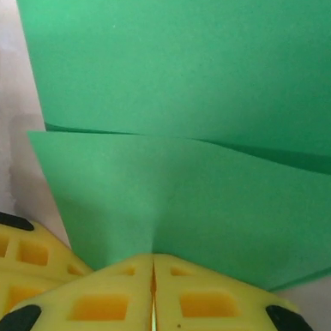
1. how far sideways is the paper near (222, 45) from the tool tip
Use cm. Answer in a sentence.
Relative to the jaws, the side-to-side position of the paper near (222, 45) is 1.3 centimetres right.
